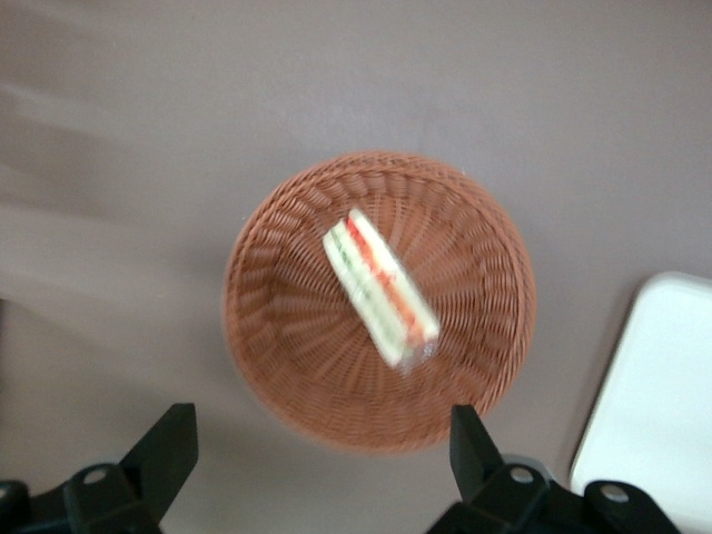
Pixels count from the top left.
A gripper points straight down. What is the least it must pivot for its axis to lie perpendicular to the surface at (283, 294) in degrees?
2
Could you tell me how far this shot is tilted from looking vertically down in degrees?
9
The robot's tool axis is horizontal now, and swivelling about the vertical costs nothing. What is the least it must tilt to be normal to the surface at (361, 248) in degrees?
44
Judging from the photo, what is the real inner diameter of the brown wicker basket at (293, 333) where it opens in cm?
27
